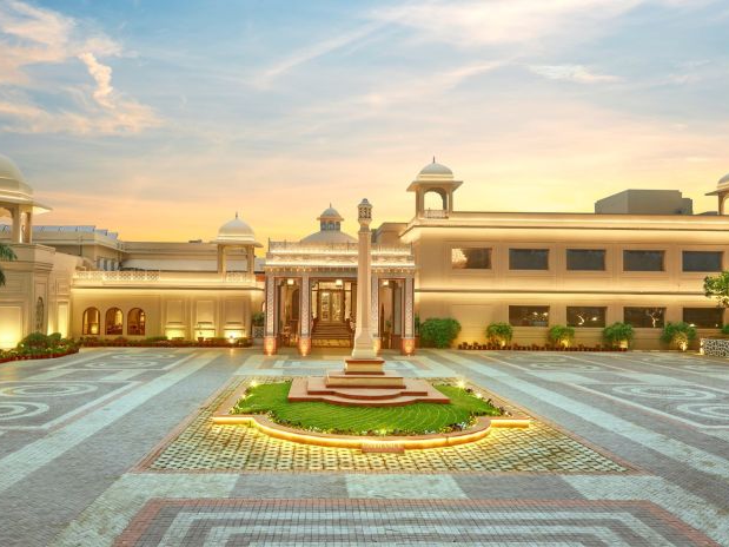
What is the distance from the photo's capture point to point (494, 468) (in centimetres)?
1148

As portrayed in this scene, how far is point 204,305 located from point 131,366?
1155 cm

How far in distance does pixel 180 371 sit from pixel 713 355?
30.7 m

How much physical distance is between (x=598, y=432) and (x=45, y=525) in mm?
12495

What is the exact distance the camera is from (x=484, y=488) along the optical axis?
10.2 metres

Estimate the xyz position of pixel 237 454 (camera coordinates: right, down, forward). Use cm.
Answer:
(-272, 385, 1185)

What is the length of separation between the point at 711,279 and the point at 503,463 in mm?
30548

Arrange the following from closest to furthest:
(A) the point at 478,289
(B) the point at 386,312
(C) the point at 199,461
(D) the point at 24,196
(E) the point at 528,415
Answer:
(C) the point at 199,461 → (E) the point at 528,415 → (D) the point at 24,196 → (A) the point at 478,289 → (B) the point at 386,312

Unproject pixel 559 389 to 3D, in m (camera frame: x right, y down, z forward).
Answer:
(7.11, 4.25, 21.20)

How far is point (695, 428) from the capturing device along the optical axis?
601 inches

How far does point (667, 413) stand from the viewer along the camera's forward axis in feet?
56.3

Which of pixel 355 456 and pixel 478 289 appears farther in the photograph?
pixel 478 289

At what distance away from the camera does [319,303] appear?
152 feet

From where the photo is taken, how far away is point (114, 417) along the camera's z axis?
48.7ft

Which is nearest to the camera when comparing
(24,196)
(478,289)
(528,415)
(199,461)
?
(199,461)

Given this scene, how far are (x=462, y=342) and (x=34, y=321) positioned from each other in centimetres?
2568

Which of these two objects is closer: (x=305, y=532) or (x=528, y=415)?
(x=305, y=532)

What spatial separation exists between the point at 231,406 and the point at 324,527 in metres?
8.47

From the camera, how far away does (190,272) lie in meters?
37.9

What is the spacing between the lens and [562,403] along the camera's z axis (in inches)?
724

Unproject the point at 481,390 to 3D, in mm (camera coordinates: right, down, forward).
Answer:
(4046, 4105, 20097)

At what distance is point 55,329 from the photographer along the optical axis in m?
33.3
